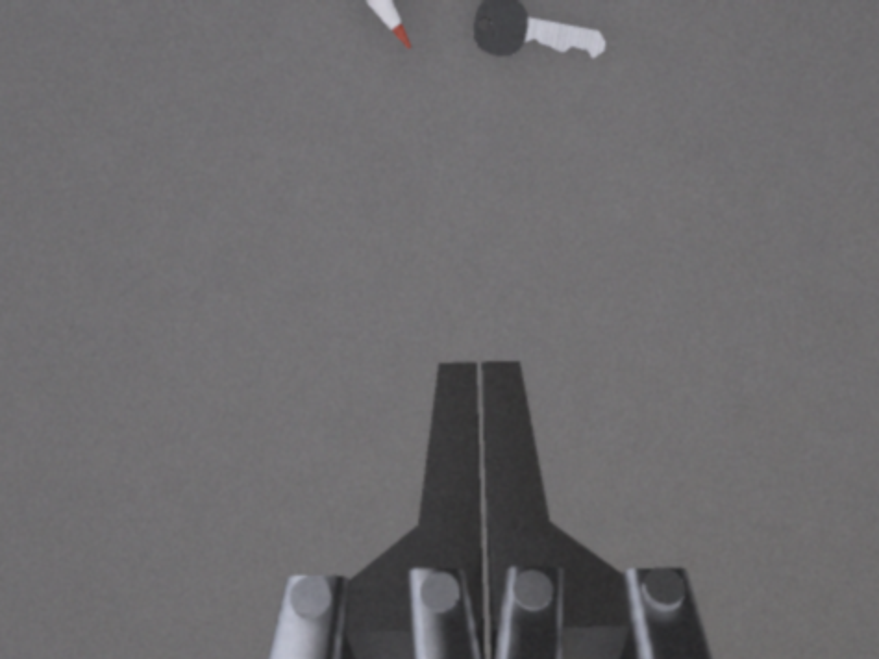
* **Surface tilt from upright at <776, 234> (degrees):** 90
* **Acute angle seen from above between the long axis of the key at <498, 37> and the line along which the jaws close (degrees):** 12
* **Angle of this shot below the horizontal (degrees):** 73
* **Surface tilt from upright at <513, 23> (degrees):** 90
